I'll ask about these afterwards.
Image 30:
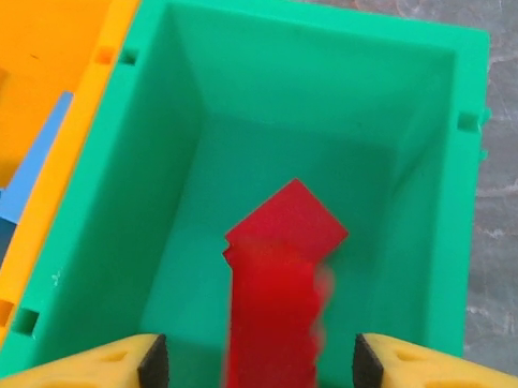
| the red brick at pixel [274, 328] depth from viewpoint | 5.8 in |
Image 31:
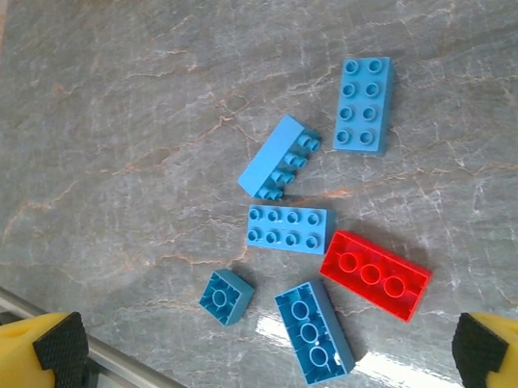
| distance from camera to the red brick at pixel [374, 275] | 9.6 in |
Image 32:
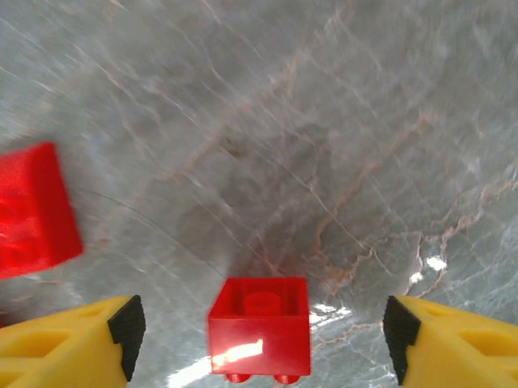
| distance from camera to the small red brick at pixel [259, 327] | 3.7 in |
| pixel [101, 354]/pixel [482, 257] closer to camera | Pixel [101, 354] |
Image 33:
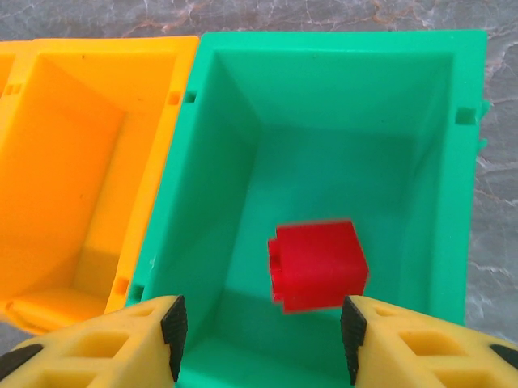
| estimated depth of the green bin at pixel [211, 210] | 6.6 in |
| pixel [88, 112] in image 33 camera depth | 8.9 in |
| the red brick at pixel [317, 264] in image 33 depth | 5.6 in |
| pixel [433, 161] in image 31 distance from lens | 9.6 in |
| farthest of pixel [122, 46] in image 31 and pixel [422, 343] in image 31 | Pixel [122, 46] in image 31 |
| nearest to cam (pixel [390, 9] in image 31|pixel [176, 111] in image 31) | Pixel [390, 9] in image 31 |
